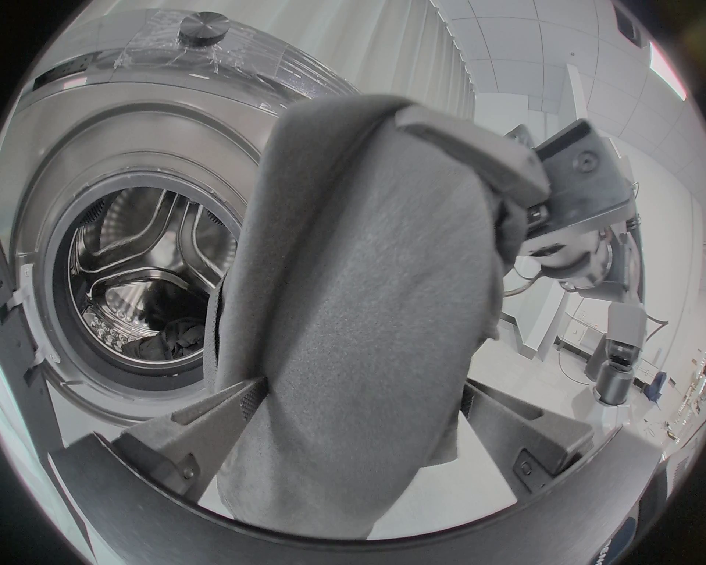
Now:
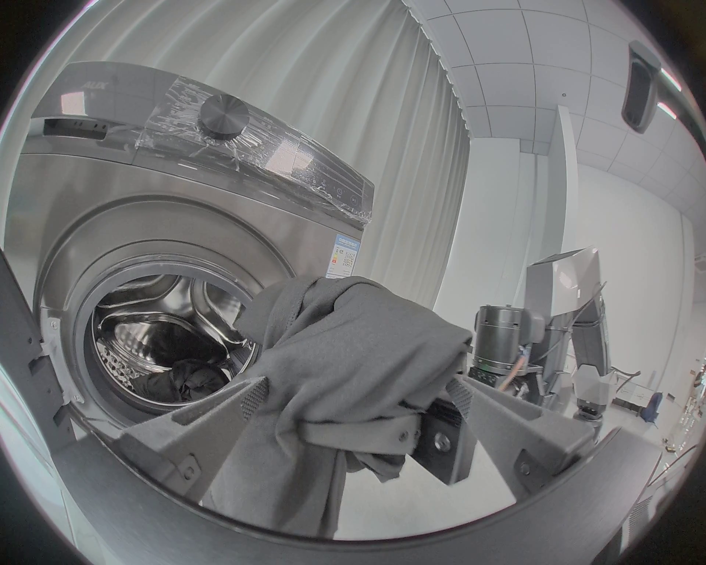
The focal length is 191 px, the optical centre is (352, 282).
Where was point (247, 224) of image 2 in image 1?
[225, 126]
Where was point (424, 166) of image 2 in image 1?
hidden
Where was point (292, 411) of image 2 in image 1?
moved
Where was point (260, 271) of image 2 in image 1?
[242, 182]
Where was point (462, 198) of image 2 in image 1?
hidden
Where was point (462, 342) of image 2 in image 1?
moved
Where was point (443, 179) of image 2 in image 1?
hidden
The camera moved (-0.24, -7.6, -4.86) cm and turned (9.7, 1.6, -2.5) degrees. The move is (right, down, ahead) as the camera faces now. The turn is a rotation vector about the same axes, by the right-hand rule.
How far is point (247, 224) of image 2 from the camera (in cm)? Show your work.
In image 1: (225, 126)
Lens distortion: too large to triangulate
Depth ≈ 21.9 cm
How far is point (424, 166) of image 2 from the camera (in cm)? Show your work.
In image 1: hidden, so can't triangulate
Depth ≈ 127.3 cm
